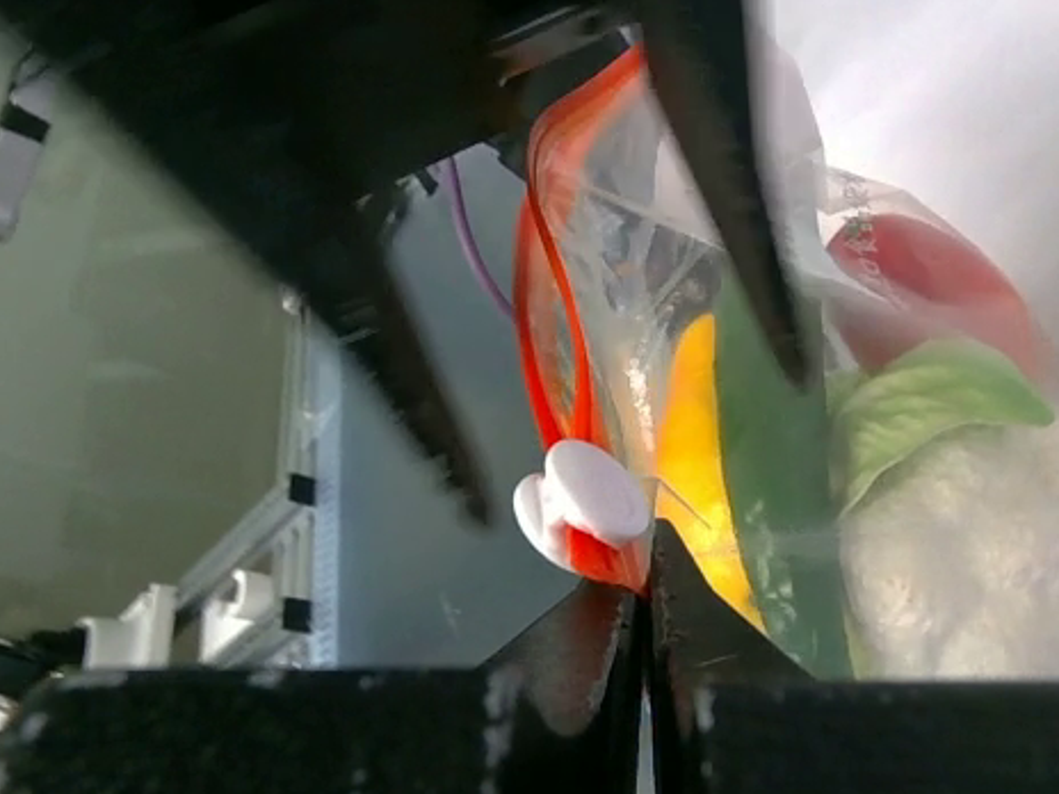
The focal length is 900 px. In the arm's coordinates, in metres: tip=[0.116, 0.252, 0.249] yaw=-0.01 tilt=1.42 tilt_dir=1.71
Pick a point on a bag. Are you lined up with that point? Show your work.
Bag: at (916, 516)
Where the gripper would land if lowered straight down: (642, 532)
Offset right in the picture ≈ 0.001 m
Offset up in the picture ≈ 0.030 m
Picture right, in the arm's axes = (cos(yaw), sin(yaw)) = (cos(-0.01), sin(-0.01)) = (1.000, -0.010)
Picture up, in the arm's axes = (-sin(yaw), cos(yaw)) = (0.010, 1.000)
Move = offset right × picture right + offset up × picture up = 0.001 × (1.000, -0.010) + 0.030 × (0.010, 1.000) = (0.001, 0.030) m
Target = tip + move = (0.116, 0.252) + (0.001, 0.030) = (0.117, 0.282) m
Distance to move = √(0.001² + 0.030²) = 0.030 m
Lined up (within 0.02 m)? 0.030 ≥ 0.02, so no
